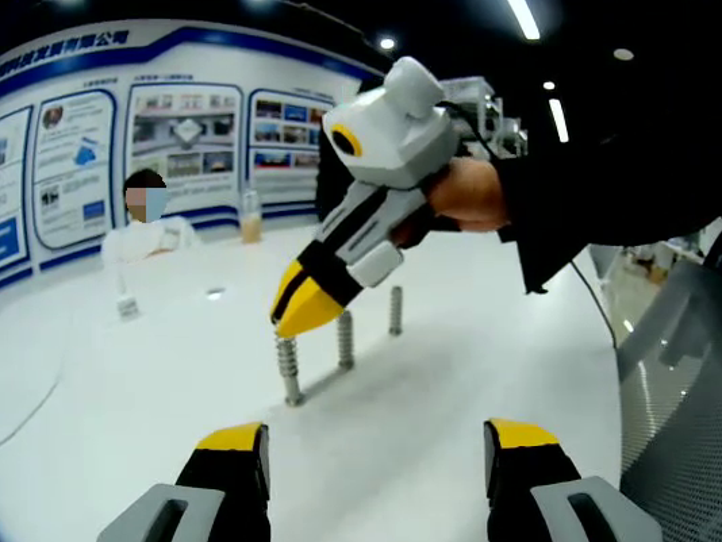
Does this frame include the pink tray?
No.
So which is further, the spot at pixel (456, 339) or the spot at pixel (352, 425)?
The spot at pixel (456, 339), by depth.
